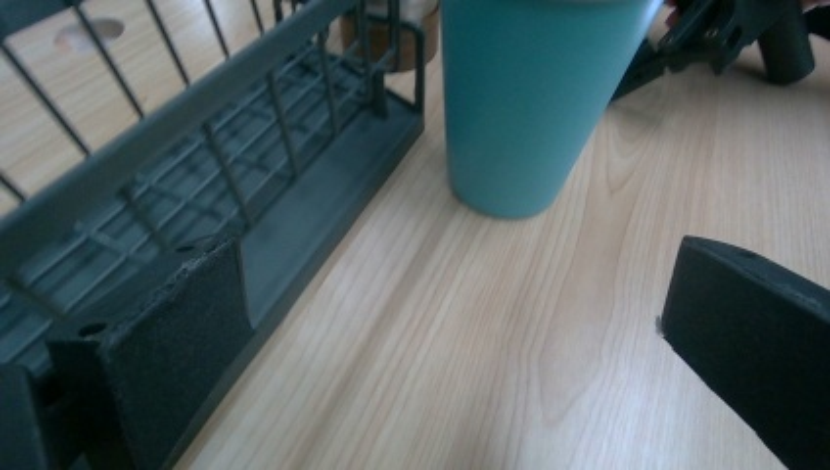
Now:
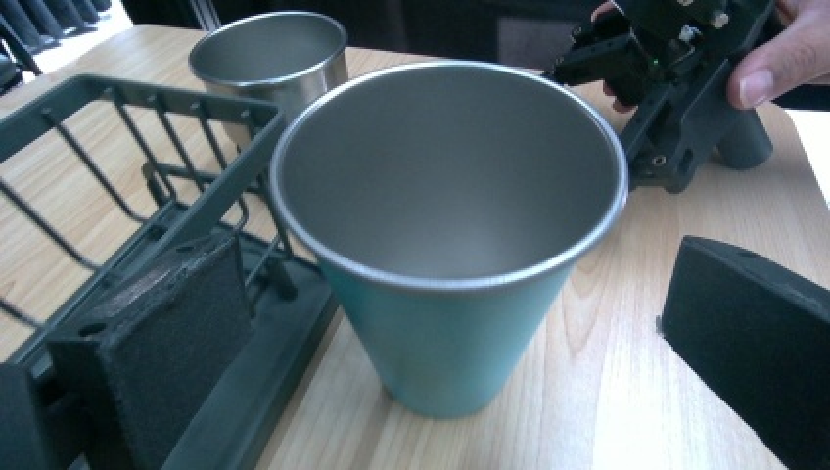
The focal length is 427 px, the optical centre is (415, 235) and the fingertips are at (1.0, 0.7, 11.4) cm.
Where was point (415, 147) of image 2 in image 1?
out of view
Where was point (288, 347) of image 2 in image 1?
[377, 155]
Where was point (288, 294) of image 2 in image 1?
[382, 114]
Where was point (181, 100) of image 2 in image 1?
out of view
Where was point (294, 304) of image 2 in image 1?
[385, 124]
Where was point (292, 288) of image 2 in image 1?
[385, 111]
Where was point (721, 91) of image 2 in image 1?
out of view
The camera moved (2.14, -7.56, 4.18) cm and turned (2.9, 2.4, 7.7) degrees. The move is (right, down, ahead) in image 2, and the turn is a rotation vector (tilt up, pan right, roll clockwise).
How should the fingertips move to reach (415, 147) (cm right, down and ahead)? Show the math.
Match in image 1: out of view, so can't triangulate
Depth ≈ 14.7 cm
Right of the camera = (x - centre x) · depth / focal length = (415 - 415) · 14.7 / 427 = 0.0 cm
Down from the camera = (y - centre y) · depth / focal length = (147 - 235) · 14.7 / 427 = -3.0 cm
Offset = (right, down, depth) - fingertips = (0.0, -3.0, 14.7) - (1.0, 0.7, 11.4) = (-1.0, -3.7, 3.3) cm
Between the fingers? no
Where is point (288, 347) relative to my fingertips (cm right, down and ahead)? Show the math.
Match in image 1: (377, 155)
Lens distortion: small
With the camera's turn undone = (377, 155) rotated by (-2.9, -2.4, -7.7) degrees = (350, 184)
Parallax in y = 184 - 347 = -163 px
Pixels from centre = 184 - 235 = -51 px
Depth = (focal length · move down - pixels from centre · move ahead) / parallax = (427 · (-7.56) - (-51) · 4.18) / (-163) = (-3228.12 - (-213.18)) / (-163) = -3014.94 / (-163) = 18.5 cm
Right of the camera = (x - centre x) · depth / focal length = (288 - 415) · 18.5 / 427 = -5.5 cm
Down from the camera = (y - centre y) · depth / focal length = (347 - 235) · 18.5 / 427 = 4.9 cm
Offset = (right, down, depth) - fingertips = (-5.5, 4.9, 18.5) - (1.0, 0.7, 11.4) = (-6.5, 4.2, 7.1) cm
Between the fingers? no
